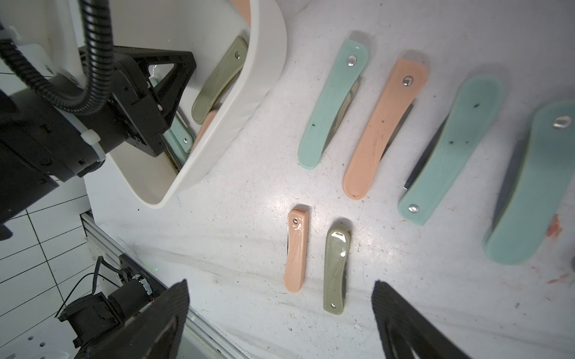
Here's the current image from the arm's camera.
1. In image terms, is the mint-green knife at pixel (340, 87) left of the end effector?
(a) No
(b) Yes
(a) No
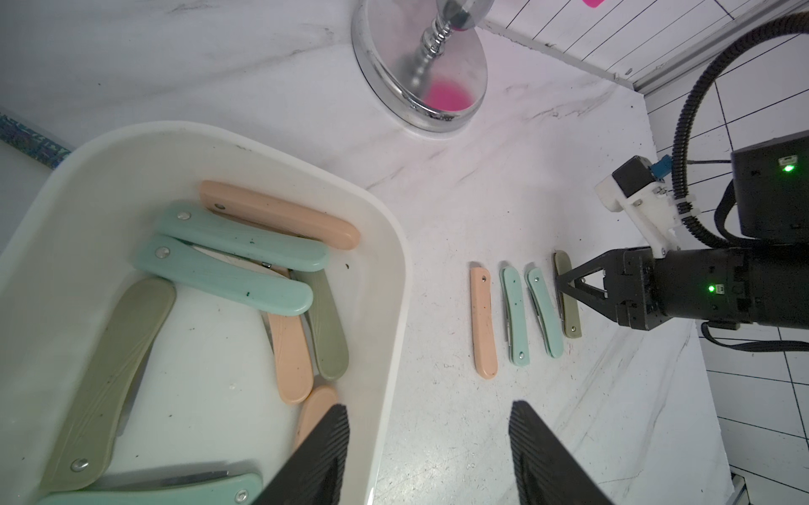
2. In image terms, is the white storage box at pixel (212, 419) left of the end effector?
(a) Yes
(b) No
(a) Yes
